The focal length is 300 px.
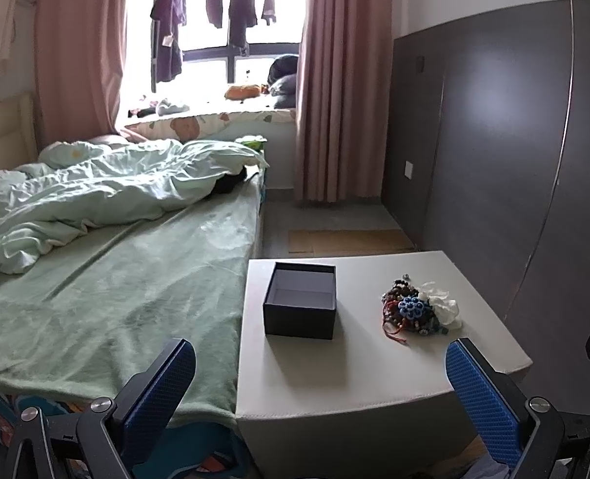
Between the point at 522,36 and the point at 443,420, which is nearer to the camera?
the point at 443,420

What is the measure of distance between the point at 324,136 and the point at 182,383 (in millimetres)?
1808

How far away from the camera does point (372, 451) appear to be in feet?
1.24

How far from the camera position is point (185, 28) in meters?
2.07

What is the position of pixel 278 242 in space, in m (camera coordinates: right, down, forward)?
(-0.085, 0.017, 1.595)

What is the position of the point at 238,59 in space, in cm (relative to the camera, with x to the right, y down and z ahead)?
(-55.5, -167.8, 241.0)

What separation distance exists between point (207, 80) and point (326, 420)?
2876mm

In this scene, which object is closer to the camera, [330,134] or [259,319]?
[259,319]

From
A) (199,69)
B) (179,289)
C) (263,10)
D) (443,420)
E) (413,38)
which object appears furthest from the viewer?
(199,69)

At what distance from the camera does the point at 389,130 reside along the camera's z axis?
1804 millimetres

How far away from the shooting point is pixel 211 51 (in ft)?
7.67

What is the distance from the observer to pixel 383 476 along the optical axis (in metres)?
0.47

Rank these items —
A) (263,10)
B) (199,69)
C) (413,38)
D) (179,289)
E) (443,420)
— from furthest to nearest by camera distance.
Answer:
(199,69) > (263,10) > (413,38) > (179,289) > (443,420)

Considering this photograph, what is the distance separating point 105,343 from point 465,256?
3.884ft

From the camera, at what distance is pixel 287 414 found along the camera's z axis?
1.018 feet

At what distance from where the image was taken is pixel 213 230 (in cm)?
74.8

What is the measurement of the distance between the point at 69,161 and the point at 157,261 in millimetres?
1101

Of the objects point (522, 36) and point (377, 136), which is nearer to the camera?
point (522, 36)

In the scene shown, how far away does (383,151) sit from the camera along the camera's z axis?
184.6 cm

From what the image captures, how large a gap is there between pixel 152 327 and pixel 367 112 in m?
1.72

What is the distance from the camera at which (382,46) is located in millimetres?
1552

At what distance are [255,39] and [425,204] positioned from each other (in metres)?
2.16

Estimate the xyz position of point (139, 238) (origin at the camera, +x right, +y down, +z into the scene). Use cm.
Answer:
(-40.5, -0.7, 70.8)
